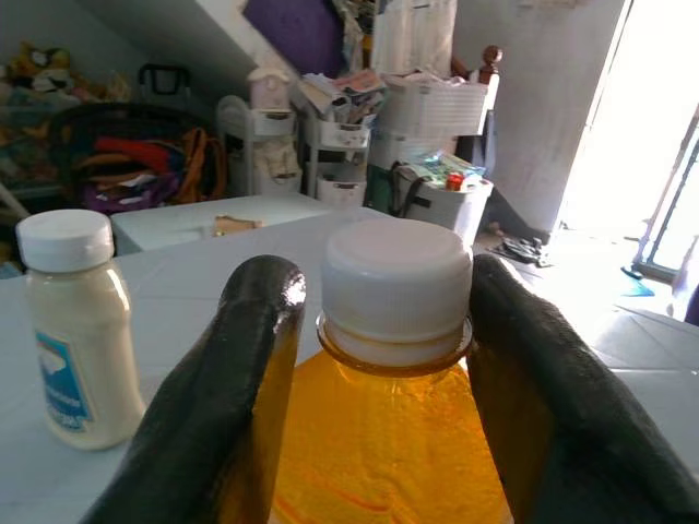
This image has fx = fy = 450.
Left or right: which way does the white cap near [63, 240] travel to reach the orange juice bottle near [384, 447] in this shot?
1: right
2: left
1
Relative to where the white cap near [63, 240] is, is the orange juice bottle near [384, 447] farther from the lens or closer to it?
1: farther
2: closer
2
Starting from the white cap near [63, 240], which way in the image do you go to reach the orange juice bottle near [384, 447]: up or down?
1: down
2: up
1
Pick the orange juice bottle near [384, 447] as your reference: is the small white bottle near [76, 289] to the left or to the right in the frame?
1: left
2: right
1
Which vertical direction in the image is the small white bottle near [76, 289] from the orange juice bottle near [384, 447]? Pick up or down.
1: down
2: up
2
If the robot picked up the orange juice bottle near [384, 447] and set it down at the small white bottle near [76, 289], would the object move farther from the camera or closer to the camera?
1: closer
2: farther
2
